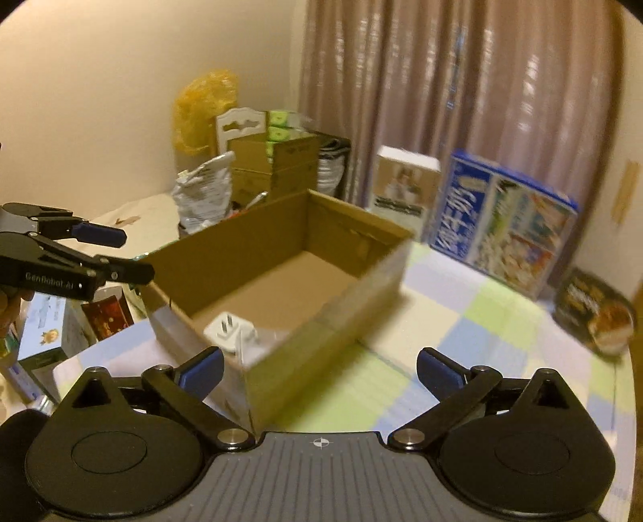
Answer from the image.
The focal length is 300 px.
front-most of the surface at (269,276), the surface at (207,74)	The surface at (269,276)
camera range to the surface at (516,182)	0.460 metres
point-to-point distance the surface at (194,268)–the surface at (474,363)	0.424 metres
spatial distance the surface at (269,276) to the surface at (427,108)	1.317 metres
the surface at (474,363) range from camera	0.391 metres
